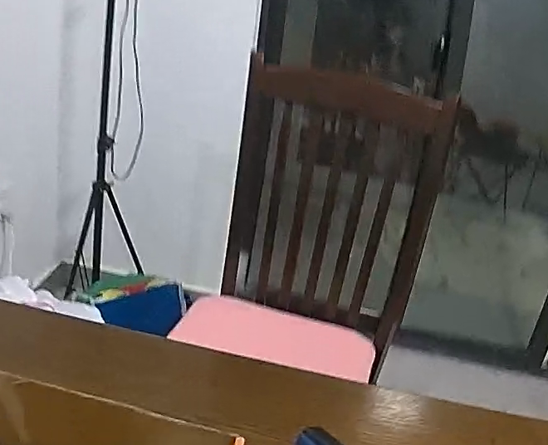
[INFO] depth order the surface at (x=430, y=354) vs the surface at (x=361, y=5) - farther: surface at (x=430, y=354)
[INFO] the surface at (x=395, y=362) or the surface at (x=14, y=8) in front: surface at (x=14, y=8)
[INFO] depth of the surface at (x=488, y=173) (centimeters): 199
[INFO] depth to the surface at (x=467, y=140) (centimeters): 195
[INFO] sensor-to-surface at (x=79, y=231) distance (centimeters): 201
